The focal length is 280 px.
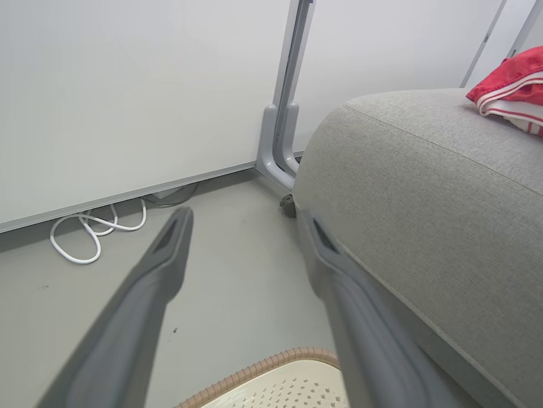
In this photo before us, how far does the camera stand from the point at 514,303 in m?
0.310

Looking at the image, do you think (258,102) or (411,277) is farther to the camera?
(258,102)

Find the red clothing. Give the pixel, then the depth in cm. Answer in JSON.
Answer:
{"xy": [531, 85], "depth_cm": 35.4}

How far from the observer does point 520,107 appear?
36.8cm

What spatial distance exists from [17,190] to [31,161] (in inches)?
2.37

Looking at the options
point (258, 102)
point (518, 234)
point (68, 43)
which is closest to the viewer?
point (518, 234)

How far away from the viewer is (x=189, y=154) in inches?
24.84

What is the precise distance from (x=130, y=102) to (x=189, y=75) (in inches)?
4.91

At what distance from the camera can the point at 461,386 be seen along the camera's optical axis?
1.338ft

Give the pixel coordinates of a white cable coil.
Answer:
(91, 232)

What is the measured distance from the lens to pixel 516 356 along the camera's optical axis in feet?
1.038

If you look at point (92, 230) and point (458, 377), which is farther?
point (92, 230)

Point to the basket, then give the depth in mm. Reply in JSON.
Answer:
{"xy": [277, 386], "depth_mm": 320}

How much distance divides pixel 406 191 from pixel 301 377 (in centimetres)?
26.8

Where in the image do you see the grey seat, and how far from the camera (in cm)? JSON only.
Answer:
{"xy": [457, 198], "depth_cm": 34.0}

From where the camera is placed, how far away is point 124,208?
65.2 centimetres

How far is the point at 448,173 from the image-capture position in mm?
349

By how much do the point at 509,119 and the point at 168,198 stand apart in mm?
684

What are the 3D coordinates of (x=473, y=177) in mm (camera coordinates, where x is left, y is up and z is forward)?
(-237, 31, 333)

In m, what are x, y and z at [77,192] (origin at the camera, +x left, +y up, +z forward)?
(0.380, 0.021, 0.515)

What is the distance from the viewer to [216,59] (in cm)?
54.4
